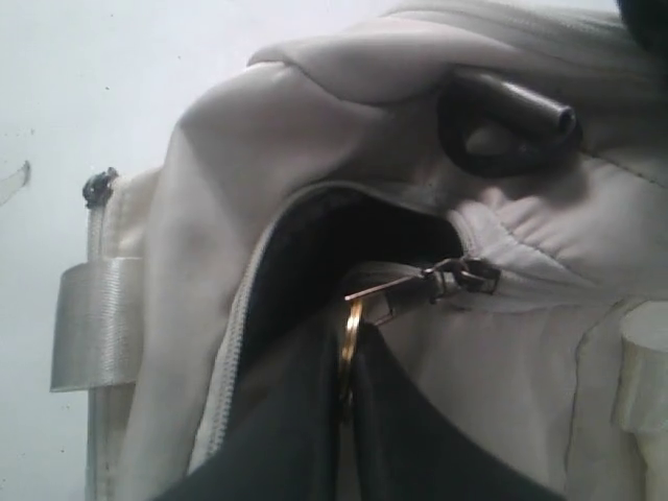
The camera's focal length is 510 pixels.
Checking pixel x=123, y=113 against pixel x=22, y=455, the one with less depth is pixel x=22, y=455.
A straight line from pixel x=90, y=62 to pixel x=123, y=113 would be 4.3 centimeters long.
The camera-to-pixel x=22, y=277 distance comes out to 30.3 centimeters.
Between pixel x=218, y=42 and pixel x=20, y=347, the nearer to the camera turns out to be pixel x=20, y=347.
